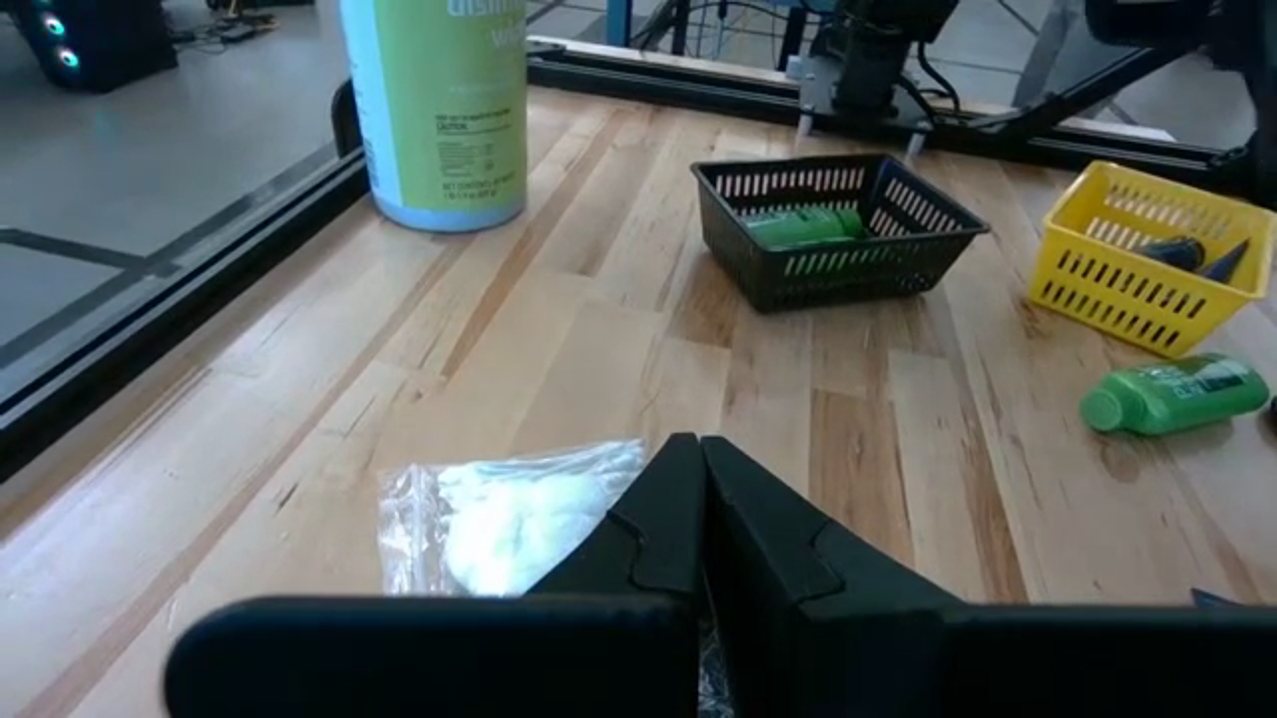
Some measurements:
The black basket has a depth from the camera of 388 mm.
A string stretched from the black basket at (888, 266) to the carried bottle at (435, 50) would measure 289 mm.
The carried bottle at (435, 50) has a depth from the camera of 358 mm.
